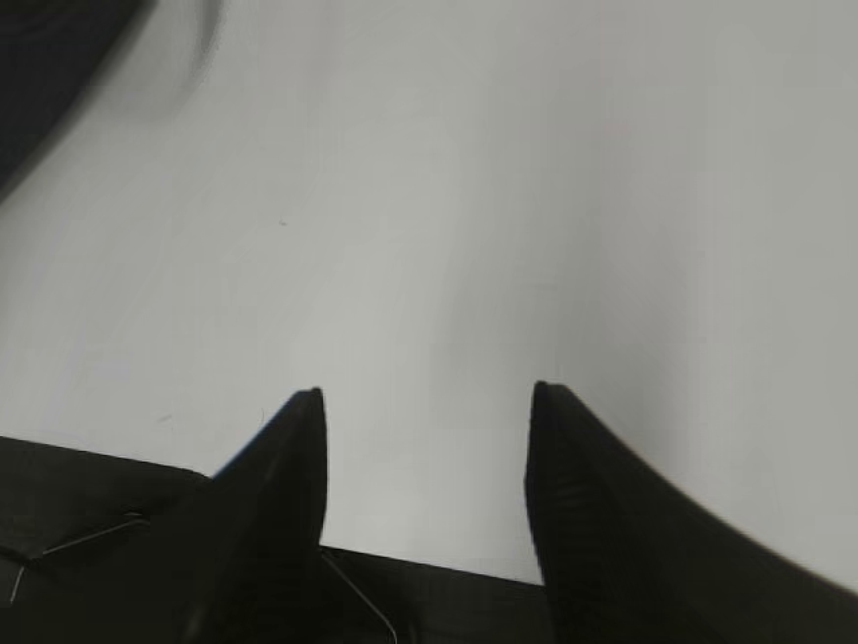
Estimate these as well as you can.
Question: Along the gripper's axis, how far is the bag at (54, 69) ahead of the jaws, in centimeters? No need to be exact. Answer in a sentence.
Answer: The along-axis distance from the fingertips to the bag at (54, 69) works out to 30 cm.

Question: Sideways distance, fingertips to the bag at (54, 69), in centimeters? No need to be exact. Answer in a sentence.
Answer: Measured left/right from the fingertips, the bag at (54, 69) sits 20 cm left.

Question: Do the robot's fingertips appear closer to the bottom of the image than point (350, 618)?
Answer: No.

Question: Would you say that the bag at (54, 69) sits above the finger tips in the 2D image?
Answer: Yes.

